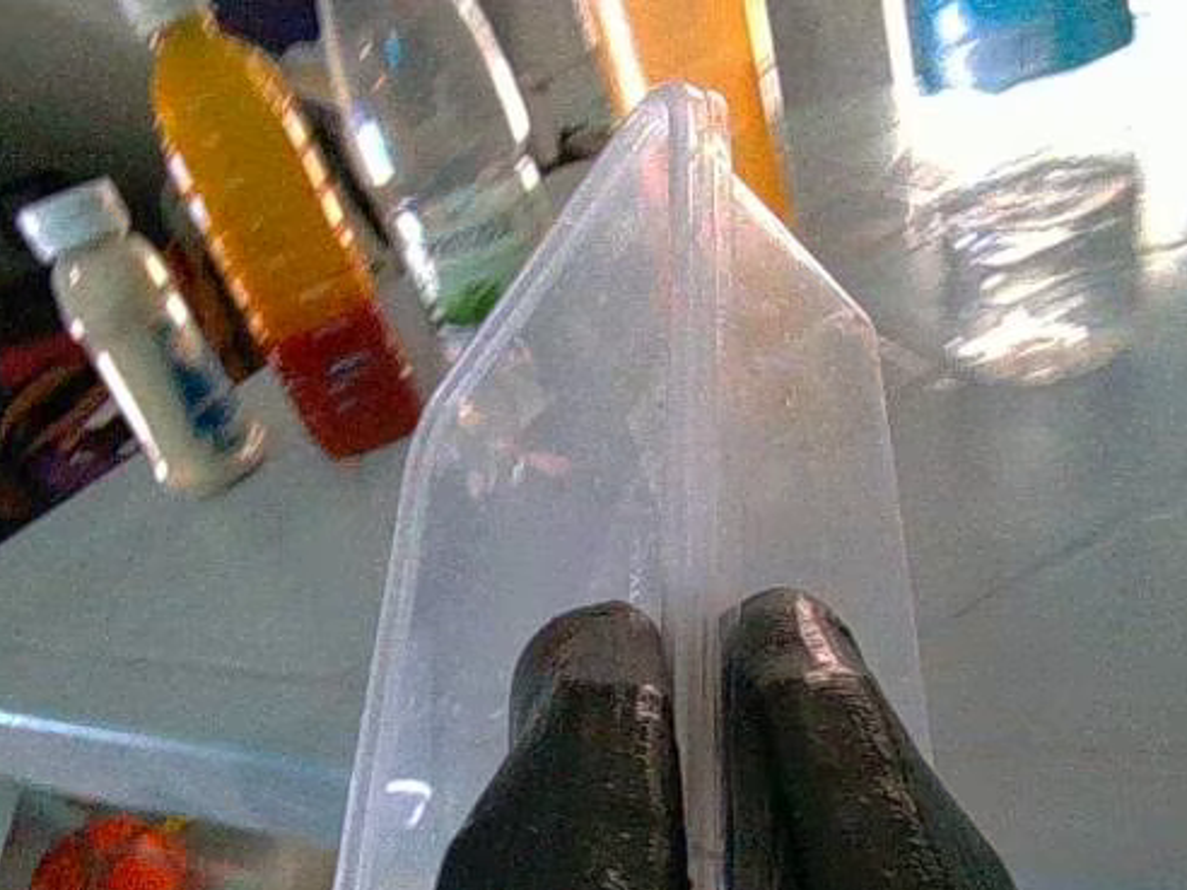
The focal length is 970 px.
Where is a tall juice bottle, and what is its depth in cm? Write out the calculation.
Location: (249, 170)
Edges: (209, 243), (333, 184)
Size in the image = sqrt((333 - 209)**2 + (243 - 184)**2) = 137 px
True size ~ 5.6 cm
Depth = focal length * true size / size in the image = 970 * 5.6 / 137 = 39.6 cm
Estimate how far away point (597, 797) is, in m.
0.064
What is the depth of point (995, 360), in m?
0.315
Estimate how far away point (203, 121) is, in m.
0.371
